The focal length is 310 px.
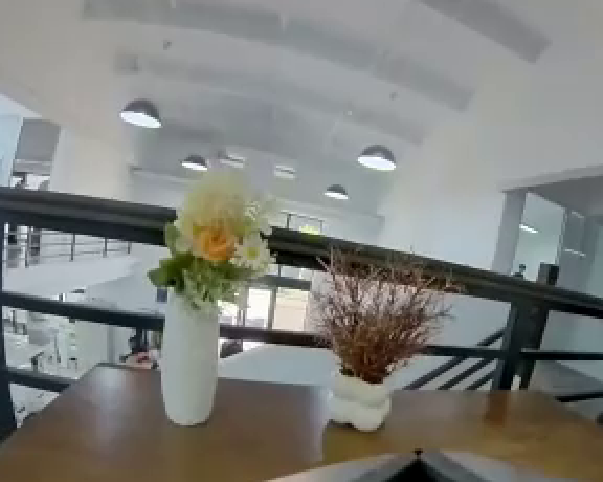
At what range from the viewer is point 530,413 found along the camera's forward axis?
483 millimetres

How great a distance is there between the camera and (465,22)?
2773 mm

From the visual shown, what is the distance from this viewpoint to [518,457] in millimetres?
337

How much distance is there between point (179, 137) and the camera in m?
6.52

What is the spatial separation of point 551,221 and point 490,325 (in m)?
2.79

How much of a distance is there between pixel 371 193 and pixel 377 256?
631.7cm

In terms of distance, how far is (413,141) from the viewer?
5.79 m

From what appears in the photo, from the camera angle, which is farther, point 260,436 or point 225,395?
point 225,395

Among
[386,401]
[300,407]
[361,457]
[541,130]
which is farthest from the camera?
[541,130]

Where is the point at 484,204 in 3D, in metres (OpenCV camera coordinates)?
(2.404, -0.574, 3.783)

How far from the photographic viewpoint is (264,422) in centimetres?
44.2

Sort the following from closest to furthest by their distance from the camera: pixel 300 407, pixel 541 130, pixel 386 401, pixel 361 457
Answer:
1. pixel 361 457
2. pixel 386 401
3. pixel 300 407
4. pixel 541 130

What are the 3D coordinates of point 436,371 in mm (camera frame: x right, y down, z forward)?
(1053, 1068, 2248)

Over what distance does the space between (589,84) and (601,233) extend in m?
2.62

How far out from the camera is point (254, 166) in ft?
22.07

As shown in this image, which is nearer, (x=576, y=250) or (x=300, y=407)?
(x=300, y=407)

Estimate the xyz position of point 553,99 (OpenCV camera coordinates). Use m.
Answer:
(2.455, -1.629, 2.515)

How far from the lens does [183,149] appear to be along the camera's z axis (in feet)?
21.88

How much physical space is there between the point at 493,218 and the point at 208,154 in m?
5.52

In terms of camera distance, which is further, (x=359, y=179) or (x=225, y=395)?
(x=359, y=179)

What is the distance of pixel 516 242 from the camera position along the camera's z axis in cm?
340.9

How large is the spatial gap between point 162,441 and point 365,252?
1.701 ft

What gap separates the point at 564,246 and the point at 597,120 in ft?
7.99
